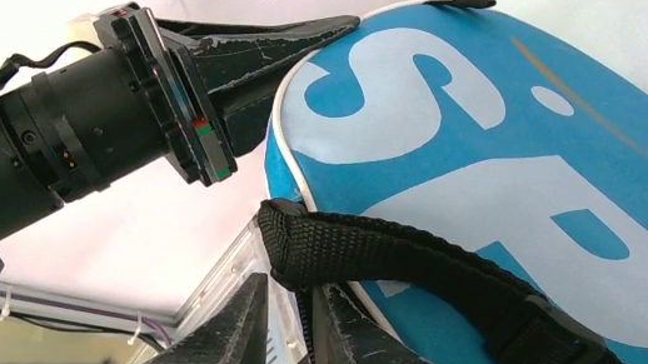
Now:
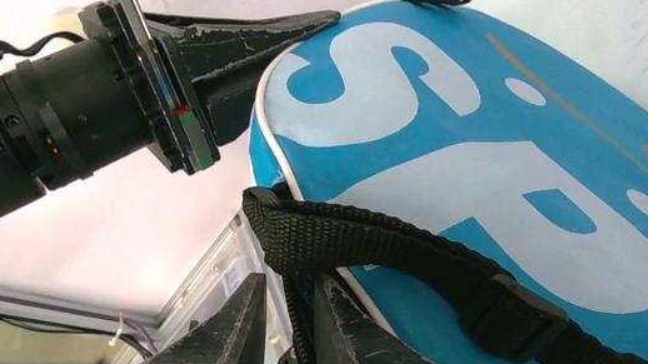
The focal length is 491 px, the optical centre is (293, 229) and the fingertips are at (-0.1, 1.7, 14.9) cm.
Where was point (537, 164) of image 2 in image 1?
[566, 182]
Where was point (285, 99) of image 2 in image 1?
[303, 112]
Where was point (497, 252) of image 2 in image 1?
[527, 277]
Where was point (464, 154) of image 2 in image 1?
[489, 172]
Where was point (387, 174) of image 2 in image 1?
[408, 194]
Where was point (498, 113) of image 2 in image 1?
[524, 125]
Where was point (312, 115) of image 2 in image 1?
[330, 130]
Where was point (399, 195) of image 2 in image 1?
[421, 216]
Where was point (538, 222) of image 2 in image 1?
[568, 247]
